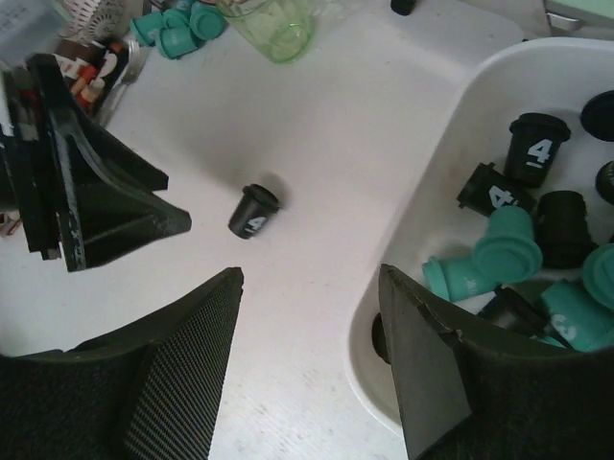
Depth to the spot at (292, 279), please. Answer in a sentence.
The camera's distance to the spot at (292, 279) comes out to 31.7 cm.
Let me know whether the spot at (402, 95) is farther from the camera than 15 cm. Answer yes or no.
yes
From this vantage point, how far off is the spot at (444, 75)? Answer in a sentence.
From the lens, the spot at (444, 75) is about 30.9 cm away.
